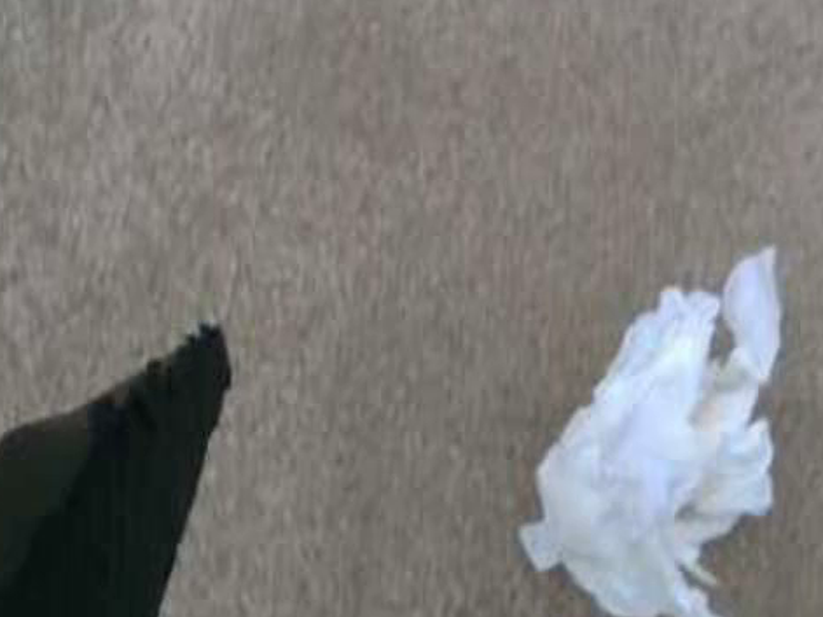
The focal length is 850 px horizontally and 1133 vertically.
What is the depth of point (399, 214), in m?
0.243
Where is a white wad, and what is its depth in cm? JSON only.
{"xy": [656, 469], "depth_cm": 18.9}
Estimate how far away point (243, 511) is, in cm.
21.7
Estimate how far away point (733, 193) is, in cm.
25.7
